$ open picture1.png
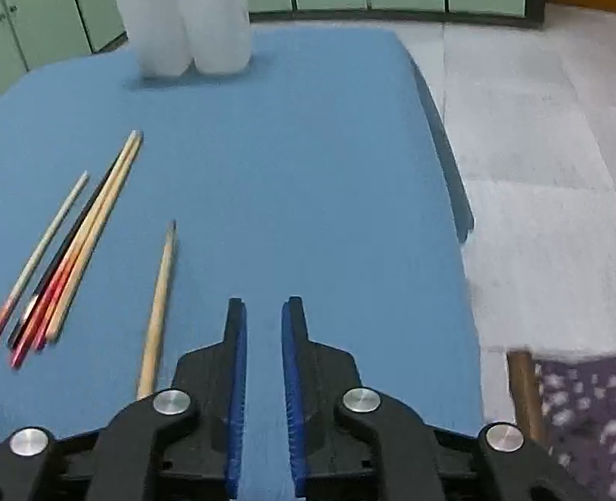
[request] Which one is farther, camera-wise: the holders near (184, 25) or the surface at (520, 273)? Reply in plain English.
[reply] Of the holders near (184, 25) and the surface at (520, 273), the more distant from the viewpoint is the surface at (520, 273).
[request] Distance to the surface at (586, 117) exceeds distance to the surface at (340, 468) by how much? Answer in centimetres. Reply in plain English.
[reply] How much farther the surface at (586, 117) is than the surface at (340, 468) from the camera: 119.2 cm.
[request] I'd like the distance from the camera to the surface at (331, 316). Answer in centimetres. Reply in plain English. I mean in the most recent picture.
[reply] The surface at (331, 316) lies at roughly 26.2 cm from the camera.
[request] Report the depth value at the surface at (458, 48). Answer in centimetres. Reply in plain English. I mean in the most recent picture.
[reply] The depth at the surface at (458, 48) is 169.5 cm.
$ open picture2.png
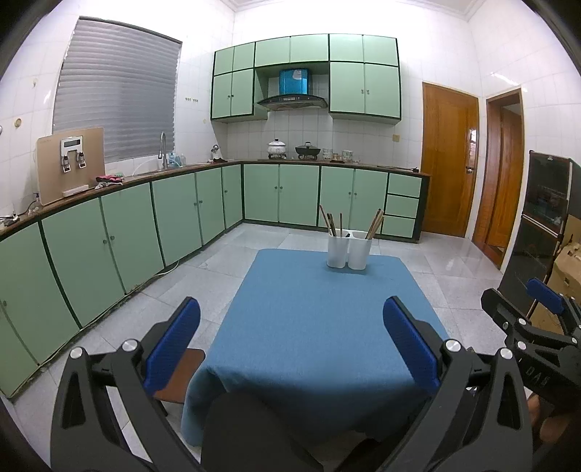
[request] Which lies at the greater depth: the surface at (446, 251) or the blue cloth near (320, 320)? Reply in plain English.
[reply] From the camera's viewpoint, the farther of the surface at (446, 251) and the blue cloth near (320, 320) is the surface at (446, 251).
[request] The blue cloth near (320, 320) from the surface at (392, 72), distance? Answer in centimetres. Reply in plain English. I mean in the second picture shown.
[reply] In the real scene, the blue cloth near (320, 320) and the surface at (392, 72) are separated by 254.6 cm, point to point.
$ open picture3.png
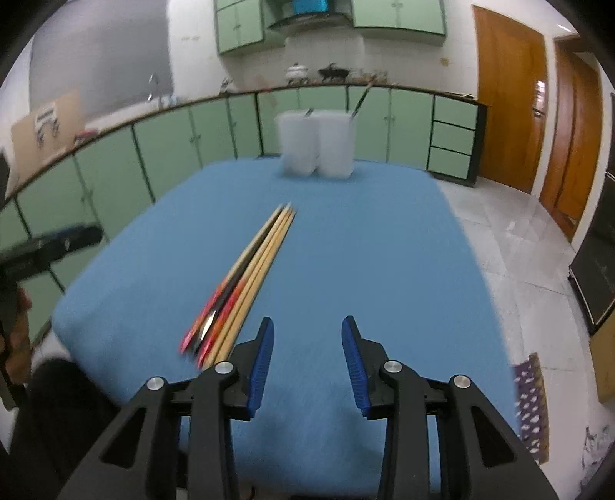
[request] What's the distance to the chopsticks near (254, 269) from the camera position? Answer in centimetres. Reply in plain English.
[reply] The estimated depth of the chopsticks near (254, 269) from the camera is 23.6 cm.
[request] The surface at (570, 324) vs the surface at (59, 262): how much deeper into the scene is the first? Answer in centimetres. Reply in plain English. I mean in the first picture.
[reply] Subtracting the depth of the surface at (59, 262) from that of the surface at (570, 324) gives 49.3 cm.
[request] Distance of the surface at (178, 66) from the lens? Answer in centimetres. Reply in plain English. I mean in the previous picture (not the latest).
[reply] From the look of it, the surface at (178, 66) is 171.5 cm from the camera.
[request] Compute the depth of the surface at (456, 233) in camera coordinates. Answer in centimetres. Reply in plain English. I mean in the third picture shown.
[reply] From where the picture was taken, the surface at (456, 233) is about 27.8 cm away.
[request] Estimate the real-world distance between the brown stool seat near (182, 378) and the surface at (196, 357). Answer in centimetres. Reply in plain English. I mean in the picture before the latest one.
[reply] Between the brown stool seat near (182, 378) and the surface at (196, 357), the distance is 11.1 cm.
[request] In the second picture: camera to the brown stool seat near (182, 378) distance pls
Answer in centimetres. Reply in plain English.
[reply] From where the picture was taken, the brown stool seat near (182, 378) is about 57.8 cm away.
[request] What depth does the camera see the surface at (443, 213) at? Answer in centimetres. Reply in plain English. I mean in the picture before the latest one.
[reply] Measured from the camera, the surface at (443, 213) is 252.8 cm away.
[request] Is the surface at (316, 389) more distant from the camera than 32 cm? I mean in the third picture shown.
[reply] No.
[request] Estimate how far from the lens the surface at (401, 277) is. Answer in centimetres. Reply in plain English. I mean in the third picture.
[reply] The distance from the camera to the surface at (401, 277) comes out to 22.3 cm.
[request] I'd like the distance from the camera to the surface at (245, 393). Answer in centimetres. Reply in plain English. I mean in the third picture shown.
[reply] The depth at the surface at (245, 393) is 6.7 cm.
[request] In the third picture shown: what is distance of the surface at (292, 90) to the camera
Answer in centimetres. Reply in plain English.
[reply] The surface at (292, 90) has a depth from the camera of 176.5 cm.
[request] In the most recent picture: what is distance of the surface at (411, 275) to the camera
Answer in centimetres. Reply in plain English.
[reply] The distance between the lens and the surface at (411, 275) is 22.4 cm.
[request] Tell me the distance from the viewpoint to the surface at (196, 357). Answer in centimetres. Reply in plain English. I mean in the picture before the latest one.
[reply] The depth of the surface at (196, 357) is 67.8 cm.
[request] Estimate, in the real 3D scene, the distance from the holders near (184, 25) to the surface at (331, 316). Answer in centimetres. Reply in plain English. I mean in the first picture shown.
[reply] The real-world distance between the holders near (184, 25) and the surface at (331, 316) is approximately 39.4 cm.
